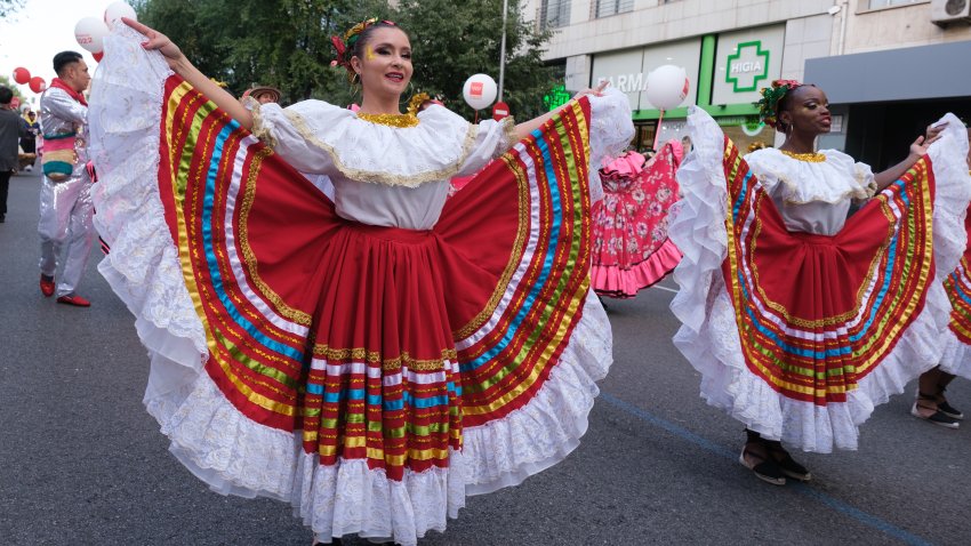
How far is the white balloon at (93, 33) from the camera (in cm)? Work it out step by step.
Edges: (92, 16), (92, 53)
True size ≈ 30.2 cm
Apparent size = 53 - 16 = 37 px
Focal length ≈ 810 px
Depth = focal length × true size / apparent size = 810 × 30.2 / 37 = 661.1 cm
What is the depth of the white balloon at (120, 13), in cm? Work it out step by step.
Edges: (103, 20), (134, 9)
True size ≈ 22.2 cm
Apparent size = √((134 - 103)² + (20 - 9)²) = 33 px
Depth = focal length × true size / apparent size = 810 × 22.2 / 33 = 544.9 cm
